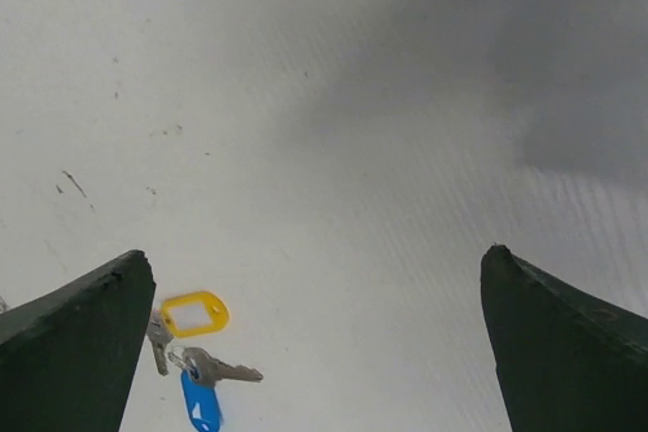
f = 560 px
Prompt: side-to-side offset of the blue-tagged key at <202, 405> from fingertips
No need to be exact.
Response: 6 cm to the left.

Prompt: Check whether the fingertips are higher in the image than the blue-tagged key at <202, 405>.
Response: Yes.

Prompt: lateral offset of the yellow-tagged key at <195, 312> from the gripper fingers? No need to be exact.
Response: 6 cm to the left.

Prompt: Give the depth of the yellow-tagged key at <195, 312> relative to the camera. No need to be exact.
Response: Roughly 28 cm.

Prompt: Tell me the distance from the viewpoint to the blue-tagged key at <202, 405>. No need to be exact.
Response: Roughly 32 cm.

